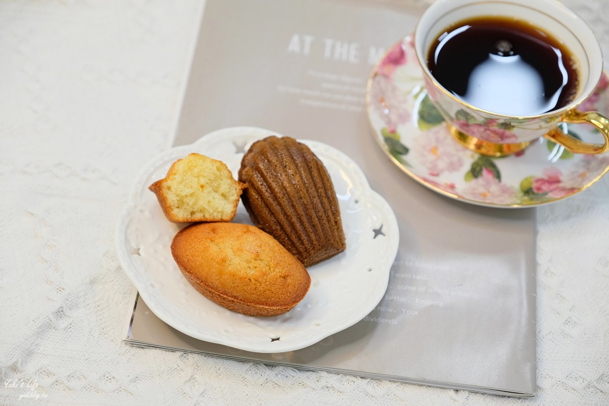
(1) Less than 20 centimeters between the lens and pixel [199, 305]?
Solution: Nope.
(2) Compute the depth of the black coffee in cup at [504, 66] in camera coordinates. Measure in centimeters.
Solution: 45.4 centimeters.
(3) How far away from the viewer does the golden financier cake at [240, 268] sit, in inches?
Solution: 15.5 inches.
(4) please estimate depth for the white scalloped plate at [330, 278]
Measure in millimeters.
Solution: 423 millimeters.
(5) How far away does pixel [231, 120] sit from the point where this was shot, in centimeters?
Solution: 48.6 centimeters.
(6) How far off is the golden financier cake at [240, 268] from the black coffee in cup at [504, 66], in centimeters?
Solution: 20.4 centimeters.
